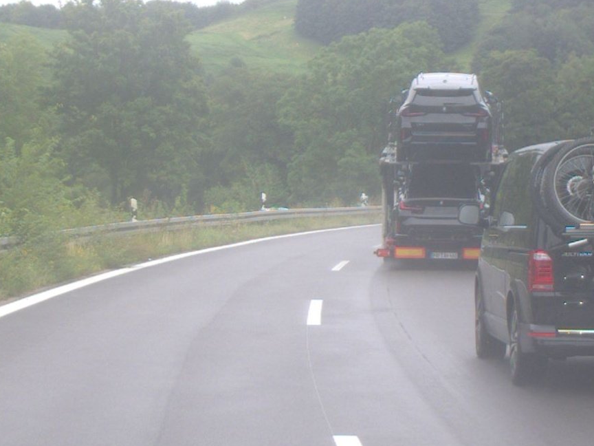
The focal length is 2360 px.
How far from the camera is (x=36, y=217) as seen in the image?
122 ft

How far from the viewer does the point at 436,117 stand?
4389 cm

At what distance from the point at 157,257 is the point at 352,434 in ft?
99.9

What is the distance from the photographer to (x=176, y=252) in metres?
47.6

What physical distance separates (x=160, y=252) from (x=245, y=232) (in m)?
17.5

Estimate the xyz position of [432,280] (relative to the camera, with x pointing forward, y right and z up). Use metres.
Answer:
(44.14, 2.51, -1.07)

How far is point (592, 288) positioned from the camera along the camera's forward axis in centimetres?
1679

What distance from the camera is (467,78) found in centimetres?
4379

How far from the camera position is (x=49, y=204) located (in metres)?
37.4

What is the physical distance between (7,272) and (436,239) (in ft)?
52.2

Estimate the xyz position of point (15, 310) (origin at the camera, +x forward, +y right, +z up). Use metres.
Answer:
(26.83, -3.22, -0.99)

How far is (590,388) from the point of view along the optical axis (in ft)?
55.3

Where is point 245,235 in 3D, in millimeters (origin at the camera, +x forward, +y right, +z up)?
(60586, -1330, -312)

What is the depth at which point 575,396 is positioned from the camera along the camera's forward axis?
16725 mm

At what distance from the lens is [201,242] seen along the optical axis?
2083 inches
